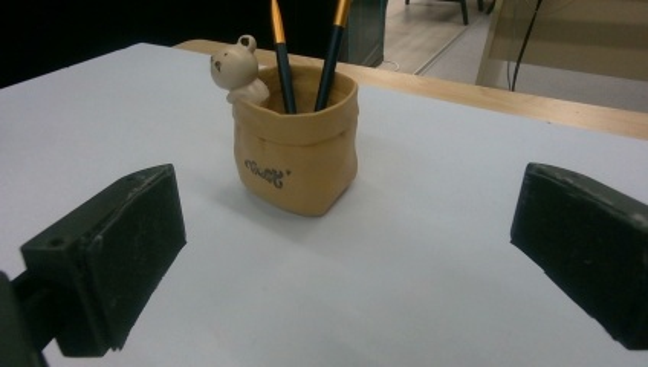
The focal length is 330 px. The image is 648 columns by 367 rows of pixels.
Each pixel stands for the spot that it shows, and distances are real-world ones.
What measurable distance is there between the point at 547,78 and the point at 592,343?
7.564 feet

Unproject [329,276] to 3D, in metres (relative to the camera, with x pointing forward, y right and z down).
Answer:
(0.188, 0.003, 0.052)

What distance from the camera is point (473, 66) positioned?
214.3cm

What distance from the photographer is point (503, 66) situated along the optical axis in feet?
4.341

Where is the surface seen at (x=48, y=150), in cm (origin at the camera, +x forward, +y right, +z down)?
(30.7, -25.7, -3.0)

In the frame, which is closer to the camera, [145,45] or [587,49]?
[145,45]

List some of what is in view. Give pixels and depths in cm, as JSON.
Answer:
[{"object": "holder", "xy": [298, 153], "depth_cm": 19.0}]

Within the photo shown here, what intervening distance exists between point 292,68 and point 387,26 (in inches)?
122.28

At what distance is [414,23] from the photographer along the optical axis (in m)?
3.012

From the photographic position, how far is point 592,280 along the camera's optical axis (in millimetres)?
64

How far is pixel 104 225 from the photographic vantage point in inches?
2.37

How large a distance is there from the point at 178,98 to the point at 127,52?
0.223m

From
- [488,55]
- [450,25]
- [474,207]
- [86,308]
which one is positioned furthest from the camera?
[450,25]

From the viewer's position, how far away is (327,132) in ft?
0.608

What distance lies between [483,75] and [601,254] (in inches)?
62.30

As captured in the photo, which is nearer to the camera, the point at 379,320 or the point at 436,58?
the point at 379,320

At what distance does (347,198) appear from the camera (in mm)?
238

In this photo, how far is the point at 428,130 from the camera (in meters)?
0.302
